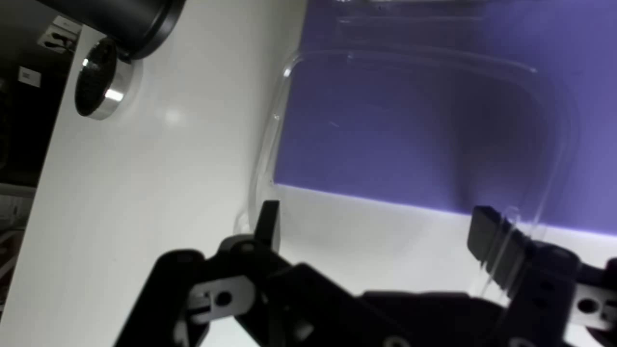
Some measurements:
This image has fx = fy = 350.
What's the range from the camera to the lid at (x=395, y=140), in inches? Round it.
8 inches

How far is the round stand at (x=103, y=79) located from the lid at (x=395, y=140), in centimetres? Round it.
33 centimetres

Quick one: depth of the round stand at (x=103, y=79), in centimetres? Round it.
38 centimetres

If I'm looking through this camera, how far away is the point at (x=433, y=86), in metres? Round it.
0.20 metres

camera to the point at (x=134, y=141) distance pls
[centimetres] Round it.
39 centimetres

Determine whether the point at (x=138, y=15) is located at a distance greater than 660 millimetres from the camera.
no

